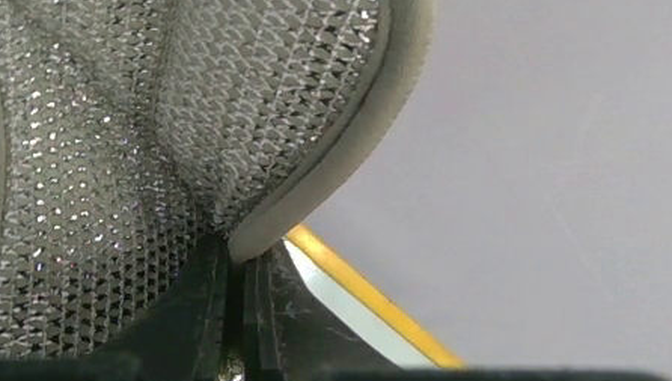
- Along the camera's depth axis, how much farther is the point at (430,214) than the point at (27,131)? Round it.
- Roughly 23 cm.
- Depth estimate for the point at (499,100), please. Round it.
- Roughly 27 cm.
- camera to the point at (284,375) distance pls
Round it.
- Roughly 7 cm.
- camera to the point at (326,133) longer than camera to the point at (421,255)? (yes/no)
- No.
